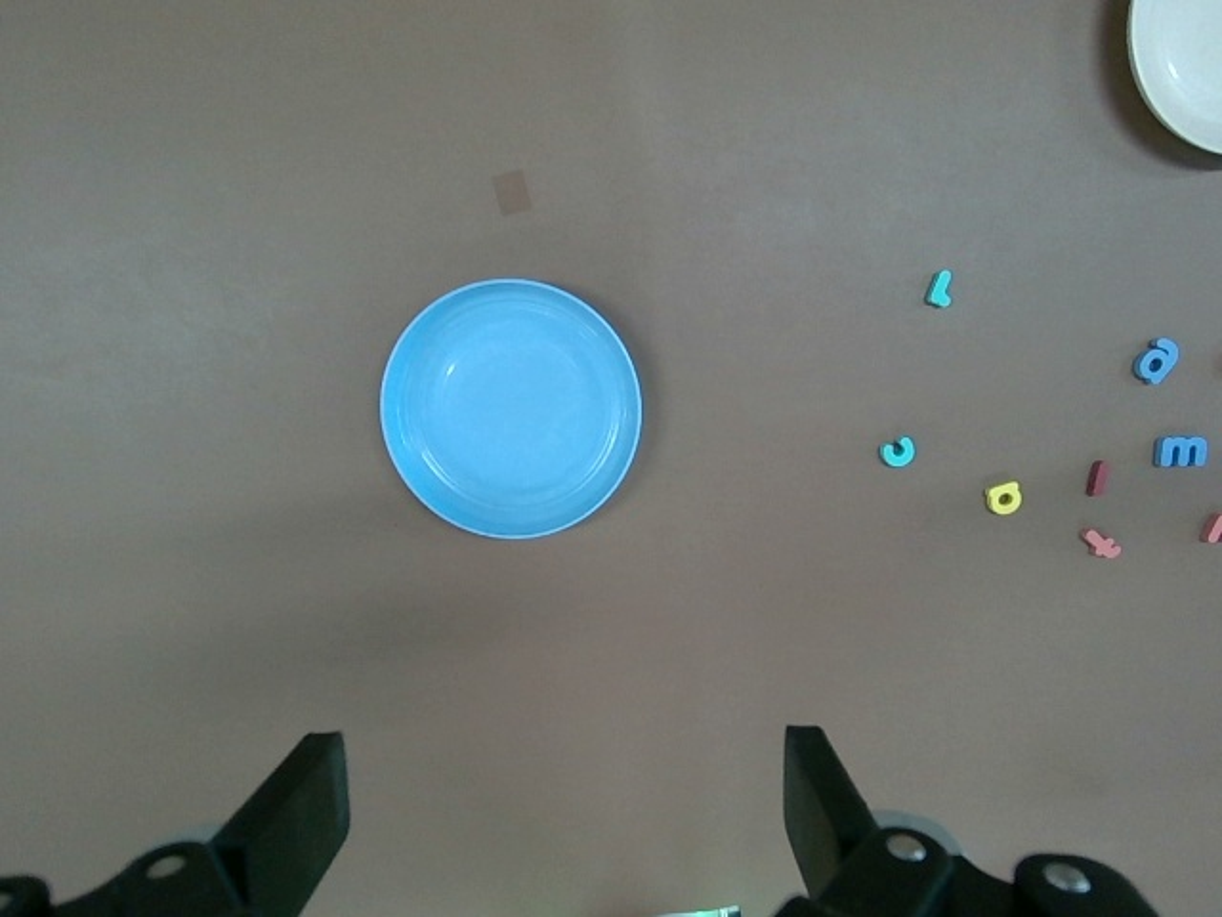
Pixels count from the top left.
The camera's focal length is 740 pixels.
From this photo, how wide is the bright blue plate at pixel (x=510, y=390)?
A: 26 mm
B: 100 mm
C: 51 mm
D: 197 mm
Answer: D
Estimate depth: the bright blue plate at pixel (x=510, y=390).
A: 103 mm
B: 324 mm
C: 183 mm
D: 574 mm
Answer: D
